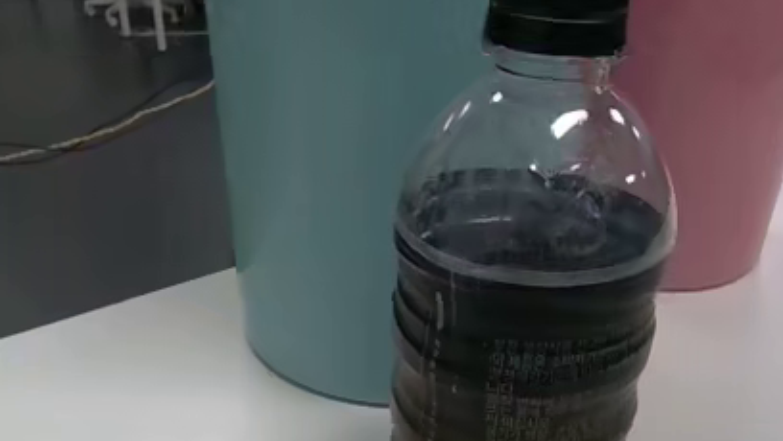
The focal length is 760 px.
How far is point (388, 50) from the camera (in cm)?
23.4
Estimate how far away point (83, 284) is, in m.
2.071
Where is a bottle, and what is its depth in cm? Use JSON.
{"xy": [524, 319], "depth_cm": 16.5}
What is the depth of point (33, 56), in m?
4.185
